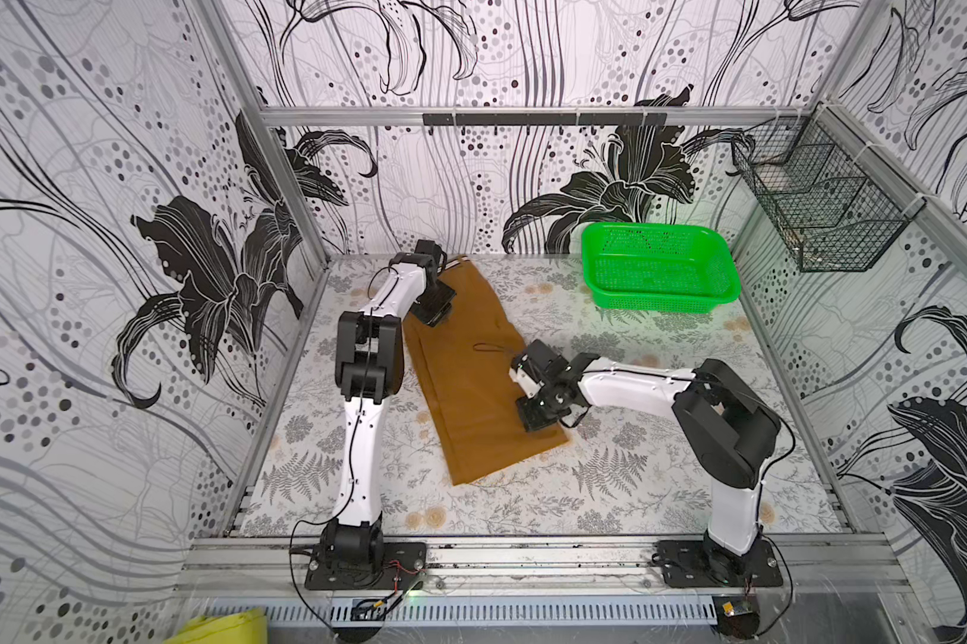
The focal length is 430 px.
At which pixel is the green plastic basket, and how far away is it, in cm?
(630, 267), 121.1 cm
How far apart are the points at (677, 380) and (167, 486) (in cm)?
83.3
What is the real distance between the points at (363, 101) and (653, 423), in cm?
92.5
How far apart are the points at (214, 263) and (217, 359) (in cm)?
18.5
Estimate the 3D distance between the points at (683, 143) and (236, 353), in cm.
109.1
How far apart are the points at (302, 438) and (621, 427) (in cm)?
67.1
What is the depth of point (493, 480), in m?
0.852
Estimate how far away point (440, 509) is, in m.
0.818
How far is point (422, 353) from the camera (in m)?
1.001
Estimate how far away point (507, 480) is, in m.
0.849
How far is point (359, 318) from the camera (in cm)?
65.9
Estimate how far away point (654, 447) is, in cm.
88.8
